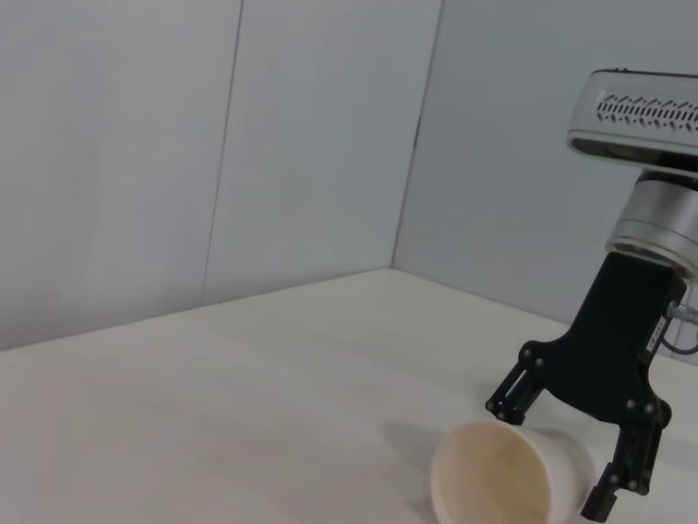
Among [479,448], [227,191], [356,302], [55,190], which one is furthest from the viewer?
[356,302]

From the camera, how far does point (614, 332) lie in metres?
0.34

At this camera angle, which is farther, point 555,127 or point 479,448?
point 555,127

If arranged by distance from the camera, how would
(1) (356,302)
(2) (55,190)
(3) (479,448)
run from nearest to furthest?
(3) (479,448) → (2) (55,190) → (1) (356,302)

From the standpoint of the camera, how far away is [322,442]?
1.421 feet

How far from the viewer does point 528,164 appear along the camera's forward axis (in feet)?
2.72

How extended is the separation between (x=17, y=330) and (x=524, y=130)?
2.000 feet

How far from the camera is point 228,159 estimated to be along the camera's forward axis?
614mm

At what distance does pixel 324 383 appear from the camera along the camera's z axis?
1.719 ft

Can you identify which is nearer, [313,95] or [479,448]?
[479,448]

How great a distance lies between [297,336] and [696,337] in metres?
0.48

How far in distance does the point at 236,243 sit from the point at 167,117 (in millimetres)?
156

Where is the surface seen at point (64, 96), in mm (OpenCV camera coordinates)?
(-192, -117, 465)

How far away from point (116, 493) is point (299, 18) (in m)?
0.47

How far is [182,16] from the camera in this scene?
1.728 ft

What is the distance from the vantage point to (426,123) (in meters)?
0.89

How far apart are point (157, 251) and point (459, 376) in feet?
0.95

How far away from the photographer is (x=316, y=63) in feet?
2.23

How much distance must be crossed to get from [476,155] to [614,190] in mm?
174

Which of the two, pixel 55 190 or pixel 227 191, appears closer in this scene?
pixel 55 190

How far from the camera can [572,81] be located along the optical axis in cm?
78.9

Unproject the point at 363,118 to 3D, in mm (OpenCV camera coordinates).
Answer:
(26, -171, 777)

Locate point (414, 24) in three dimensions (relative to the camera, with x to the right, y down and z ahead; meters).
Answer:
(0.090, -0.295, 0.819)
